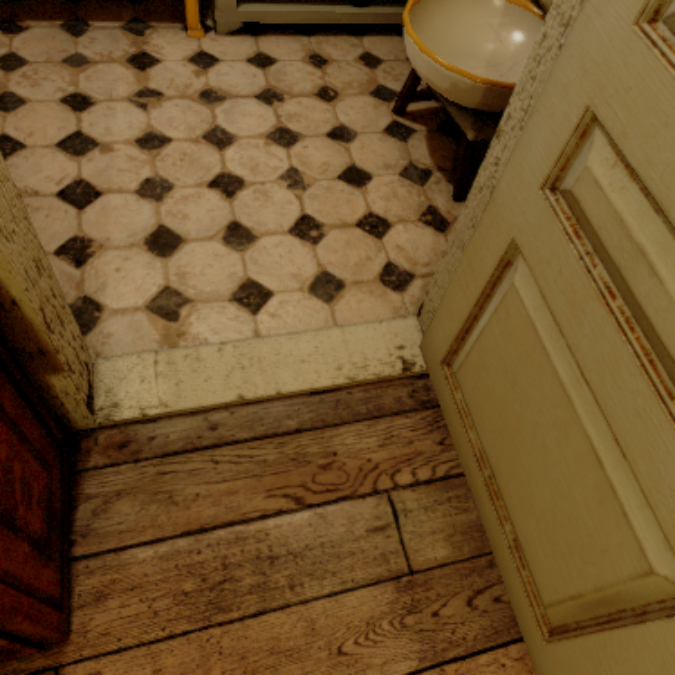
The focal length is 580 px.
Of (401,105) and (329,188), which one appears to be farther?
(401,105)

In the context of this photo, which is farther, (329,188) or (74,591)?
(329,188)

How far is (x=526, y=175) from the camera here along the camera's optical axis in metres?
1.27

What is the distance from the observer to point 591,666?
1289 millimetres

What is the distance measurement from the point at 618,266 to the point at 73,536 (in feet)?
4.97

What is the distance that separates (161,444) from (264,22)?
7.31ft

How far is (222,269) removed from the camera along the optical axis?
215cm

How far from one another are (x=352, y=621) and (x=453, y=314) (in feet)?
2.98

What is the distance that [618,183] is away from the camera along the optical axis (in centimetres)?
102

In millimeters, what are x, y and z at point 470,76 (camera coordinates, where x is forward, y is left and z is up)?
(2052, -482, 941)

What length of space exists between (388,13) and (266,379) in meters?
2.21

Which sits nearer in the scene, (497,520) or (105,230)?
(497,520)

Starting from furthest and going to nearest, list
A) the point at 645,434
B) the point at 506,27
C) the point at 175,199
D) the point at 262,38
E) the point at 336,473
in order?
the point at 262,38 > the point at 506,27 > the point at 175,199 > the point at 336,473 > the point at 645,434

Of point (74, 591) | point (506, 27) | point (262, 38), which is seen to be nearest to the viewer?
point (74, 591)

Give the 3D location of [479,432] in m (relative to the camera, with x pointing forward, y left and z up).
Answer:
(1.67, -0.42, -0.28)

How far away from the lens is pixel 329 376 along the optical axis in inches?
76.3

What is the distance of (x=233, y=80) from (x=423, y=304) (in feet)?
5.03

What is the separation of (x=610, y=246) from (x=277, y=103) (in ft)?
6.72

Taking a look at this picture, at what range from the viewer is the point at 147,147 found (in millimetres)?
2433

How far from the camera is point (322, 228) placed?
2323 millimetres

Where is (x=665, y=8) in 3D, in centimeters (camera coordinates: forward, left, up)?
(89, -52, 52)

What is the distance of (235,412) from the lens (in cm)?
186

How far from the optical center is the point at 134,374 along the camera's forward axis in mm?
1852
